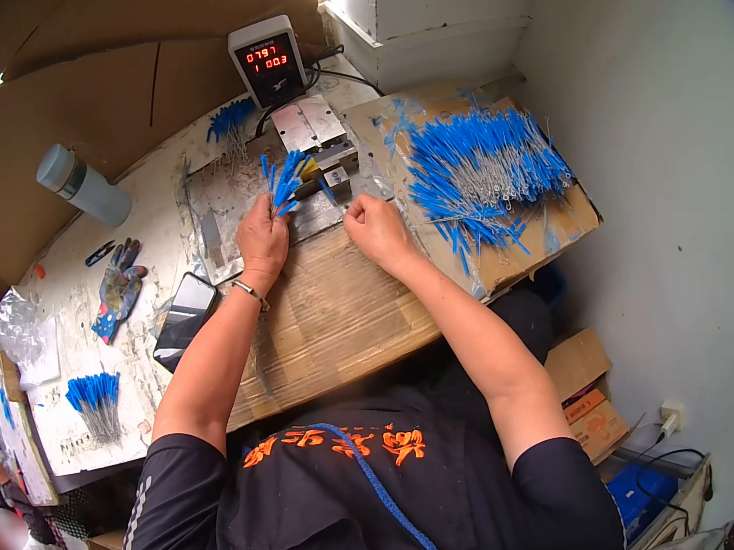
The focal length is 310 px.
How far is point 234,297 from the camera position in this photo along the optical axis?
1.191 feet

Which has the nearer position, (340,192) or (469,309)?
(469,309)

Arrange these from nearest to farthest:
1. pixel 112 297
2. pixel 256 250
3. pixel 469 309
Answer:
pixel 469 309 → pixel 256 250 → pixel 112 297

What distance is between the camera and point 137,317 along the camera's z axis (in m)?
0.44

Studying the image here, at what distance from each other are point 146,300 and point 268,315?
24.9cm

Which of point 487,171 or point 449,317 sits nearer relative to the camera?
point 449,317

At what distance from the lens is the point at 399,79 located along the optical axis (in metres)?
0.51

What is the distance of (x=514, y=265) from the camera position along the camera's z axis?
43.8cm

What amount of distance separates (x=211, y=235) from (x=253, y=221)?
11.9 centimetres

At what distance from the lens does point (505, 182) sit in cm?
40.9

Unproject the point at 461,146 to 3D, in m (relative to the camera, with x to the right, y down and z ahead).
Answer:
(0.146, -0.198, 0.431)

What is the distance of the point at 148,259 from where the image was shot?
18.32 inches

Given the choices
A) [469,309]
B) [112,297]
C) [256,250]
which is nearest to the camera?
[469,309]

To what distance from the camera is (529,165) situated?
15.74 inches

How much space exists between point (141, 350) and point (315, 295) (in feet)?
1.12

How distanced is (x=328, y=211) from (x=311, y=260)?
0.08m

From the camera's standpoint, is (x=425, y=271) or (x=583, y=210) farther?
(x=583, y=210)

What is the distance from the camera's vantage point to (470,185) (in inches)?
17.05

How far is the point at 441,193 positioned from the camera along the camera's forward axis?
0.45 metres

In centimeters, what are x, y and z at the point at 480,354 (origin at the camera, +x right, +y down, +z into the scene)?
(13.3, 9.2, 33.5)

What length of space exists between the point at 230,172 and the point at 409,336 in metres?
0.40

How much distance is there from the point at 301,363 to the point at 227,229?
0.24 meters

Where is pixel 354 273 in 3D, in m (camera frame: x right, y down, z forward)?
(-0.019, -0.002, 0.444)
